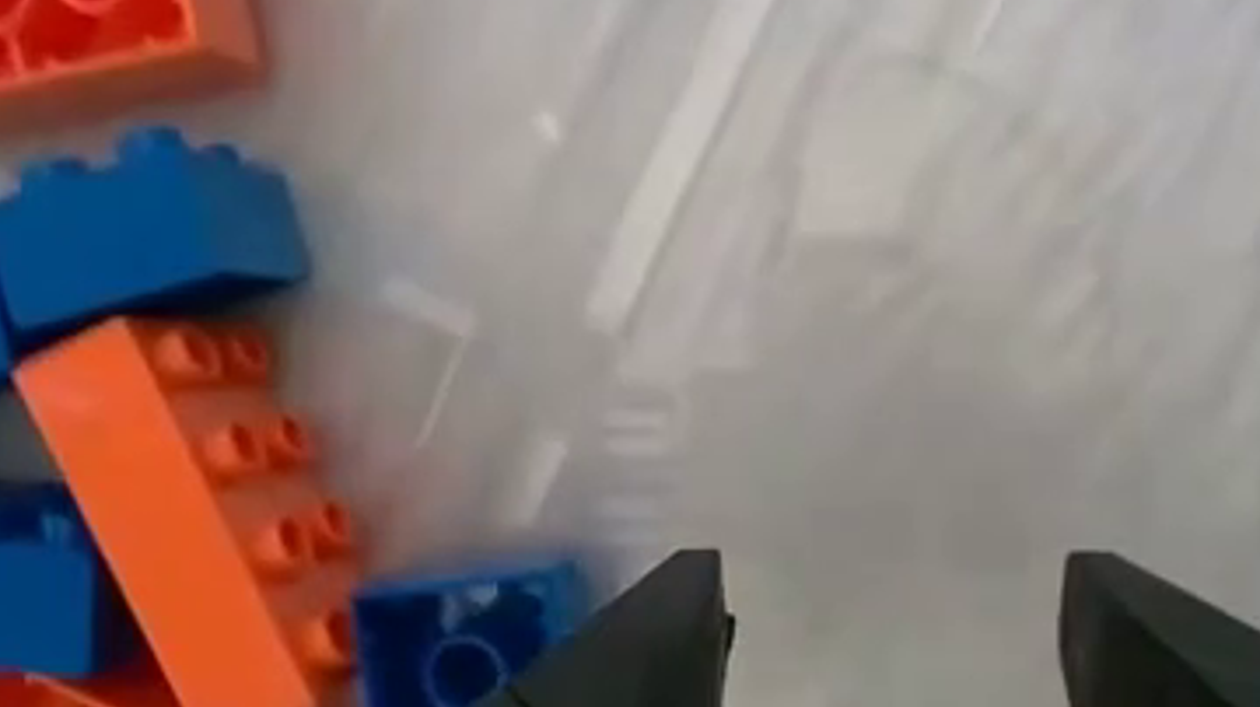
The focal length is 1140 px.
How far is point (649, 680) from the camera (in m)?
0.08
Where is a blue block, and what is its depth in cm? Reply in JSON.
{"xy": [155, 232], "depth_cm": 16.1}
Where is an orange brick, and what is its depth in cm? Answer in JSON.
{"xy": [5, 1], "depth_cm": 17.1}
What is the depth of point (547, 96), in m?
0.19
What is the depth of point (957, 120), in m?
0.19
